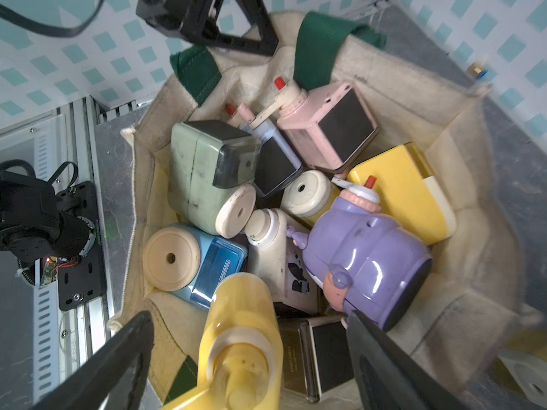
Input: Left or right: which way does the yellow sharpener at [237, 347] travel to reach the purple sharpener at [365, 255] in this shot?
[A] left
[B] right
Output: B
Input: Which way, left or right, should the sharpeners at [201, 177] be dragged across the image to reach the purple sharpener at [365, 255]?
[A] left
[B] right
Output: B
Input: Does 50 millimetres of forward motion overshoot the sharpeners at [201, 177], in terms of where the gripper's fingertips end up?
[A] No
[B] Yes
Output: A
